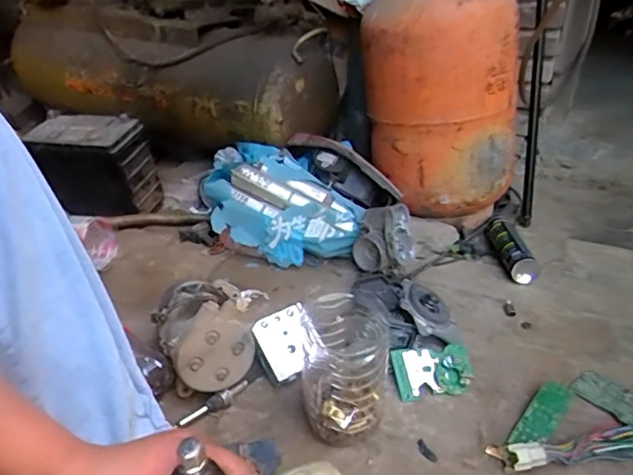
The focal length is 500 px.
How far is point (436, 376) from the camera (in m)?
0.670
